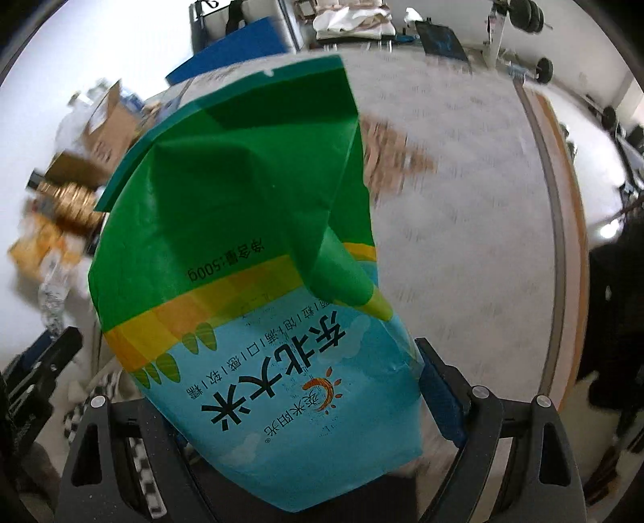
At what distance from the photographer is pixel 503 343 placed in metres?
0.190

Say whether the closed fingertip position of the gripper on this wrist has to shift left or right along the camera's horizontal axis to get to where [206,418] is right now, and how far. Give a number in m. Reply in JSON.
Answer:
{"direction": "left", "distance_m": 0.037}

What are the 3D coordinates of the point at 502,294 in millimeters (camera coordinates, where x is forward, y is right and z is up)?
(200, 185, -23)

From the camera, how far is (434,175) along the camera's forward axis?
0.245m

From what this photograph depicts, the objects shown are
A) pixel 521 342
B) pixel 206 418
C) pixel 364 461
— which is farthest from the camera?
pixel 521 342

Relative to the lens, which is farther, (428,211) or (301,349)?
(428,211)

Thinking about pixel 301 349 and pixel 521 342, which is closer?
pixel 301 349

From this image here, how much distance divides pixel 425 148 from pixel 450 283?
16.5 cm

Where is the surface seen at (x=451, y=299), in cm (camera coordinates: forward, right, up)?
(21.4, 12.7, -2.7)

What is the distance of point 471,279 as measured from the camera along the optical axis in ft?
0.698

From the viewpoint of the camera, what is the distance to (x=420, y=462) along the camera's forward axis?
184mm

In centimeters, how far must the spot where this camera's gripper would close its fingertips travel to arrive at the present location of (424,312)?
13.3

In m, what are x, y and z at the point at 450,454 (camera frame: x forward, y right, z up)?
(0.177, 0.135, -0.188)

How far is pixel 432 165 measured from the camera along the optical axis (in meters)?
0.248

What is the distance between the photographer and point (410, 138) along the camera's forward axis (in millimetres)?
263

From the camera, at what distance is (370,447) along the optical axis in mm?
85

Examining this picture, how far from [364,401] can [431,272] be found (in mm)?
176

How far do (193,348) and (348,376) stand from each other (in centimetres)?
5.2

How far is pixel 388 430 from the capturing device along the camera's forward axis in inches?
3.45

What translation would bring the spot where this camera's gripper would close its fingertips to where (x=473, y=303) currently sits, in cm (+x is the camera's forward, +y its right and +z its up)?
(7.8, 14.9, 0.5)

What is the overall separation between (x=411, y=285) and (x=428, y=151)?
0.540 ft

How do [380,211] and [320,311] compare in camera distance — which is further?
[380,211]

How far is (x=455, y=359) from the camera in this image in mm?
199

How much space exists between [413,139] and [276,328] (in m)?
0.292

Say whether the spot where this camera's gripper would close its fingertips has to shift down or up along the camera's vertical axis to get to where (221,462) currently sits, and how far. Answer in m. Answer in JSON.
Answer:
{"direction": "down", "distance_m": 0.033}

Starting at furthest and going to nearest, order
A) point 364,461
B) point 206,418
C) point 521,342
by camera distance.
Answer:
point 521,342 > point 364,461 > point 206,418
